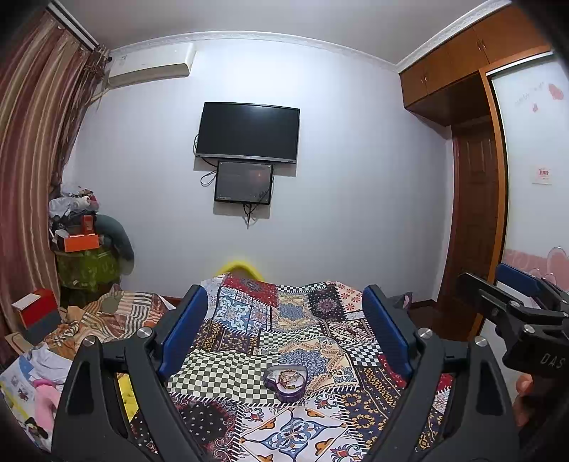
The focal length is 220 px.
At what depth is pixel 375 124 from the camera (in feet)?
5.41

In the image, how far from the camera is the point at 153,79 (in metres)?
1.31

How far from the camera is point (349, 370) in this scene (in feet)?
1.33

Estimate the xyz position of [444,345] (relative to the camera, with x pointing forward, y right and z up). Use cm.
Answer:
(7.9, 8.3, -6.0)

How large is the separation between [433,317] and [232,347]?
2.11 meters

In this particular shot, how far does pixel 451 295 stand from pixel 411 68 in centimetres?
228.8

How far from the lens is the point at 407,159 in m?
1.73

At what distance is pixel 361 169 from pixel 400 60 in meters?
1.32

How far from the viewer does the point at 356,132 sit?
1.63m

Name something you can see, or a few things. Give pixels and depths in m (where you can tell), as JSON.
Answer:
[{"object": "wardrobe", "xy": [473, 199]}, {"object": "TV", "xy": [249, 132], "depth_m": 1.440}, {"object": "patchwork bedspread", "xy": [292, 320], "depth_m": 0.791}, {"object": "red box", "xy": [36, 309]}, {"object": "purple heart-shaped tin", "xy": [285, 383], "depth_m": 0.383}]

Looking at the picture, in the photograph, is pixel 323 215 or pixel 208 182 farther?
pixel 323 215

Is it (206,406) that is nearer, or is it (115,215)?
(206,406)

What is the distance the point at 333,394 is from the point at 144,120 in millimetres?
2017

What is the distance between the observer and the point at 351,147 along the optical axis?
64.51 inches

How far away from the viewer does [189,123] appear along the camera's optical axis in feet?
4.67

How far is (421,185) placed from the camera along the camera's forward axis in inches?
70.32

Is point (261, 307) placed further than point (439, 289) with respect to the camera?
No

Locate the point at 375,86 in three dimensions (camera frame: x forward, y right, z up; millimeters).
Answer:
(1609, 849, 1335)
